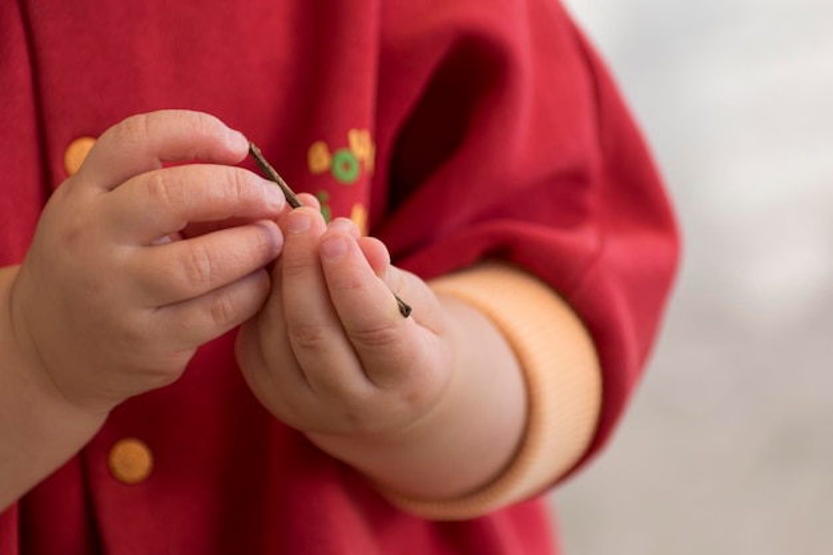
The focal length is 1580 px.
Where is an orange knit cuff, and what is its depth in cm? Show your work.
Location: (546, 382)
Edges: (522, 499), (535, 278)
Size in the image = √((535 − 522)² + (499 − 278)²) = 221 px
Real size ≈ 7.0 cm
Distance from the camera = focal length × real size ÷ size in the image = 1580 × 7.0 ÷ 221 = 50.0 cm
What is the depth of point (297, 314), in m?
0.385
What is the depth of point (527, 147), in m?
0.531
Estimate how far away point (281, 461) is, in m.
0.466
